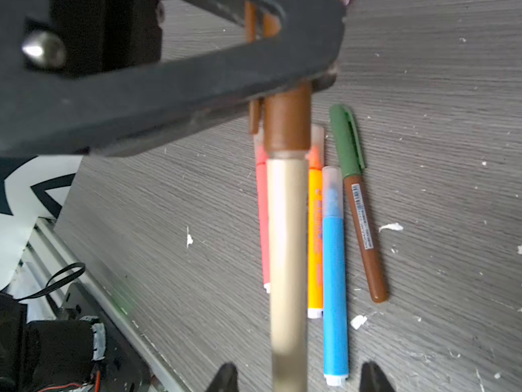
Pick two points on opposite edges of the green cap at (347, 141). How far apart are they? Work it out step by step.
Real size ~ 5.5 cm
Endpoints: (338, 104), (355, 175)
Size in the image = sqrt((355 - 338)**2 + (175 - 104)**2) = 73 px
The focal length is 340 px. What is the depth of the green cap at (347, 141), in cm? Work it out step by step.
Distance from the camera = focal length * real size / size in the image = 340 * 5.5 / 73 = 25.6 cm
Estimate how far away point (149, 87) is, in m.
0.073
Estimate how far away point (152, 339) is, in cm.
32.7
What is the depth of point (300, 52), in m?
0.078
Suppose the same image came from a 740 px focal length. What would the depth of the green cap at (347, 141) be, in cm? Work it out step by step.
Distance from the camera = focal length * real size / size in the image = 740 * 5.5 / 73 = 55.8 cm
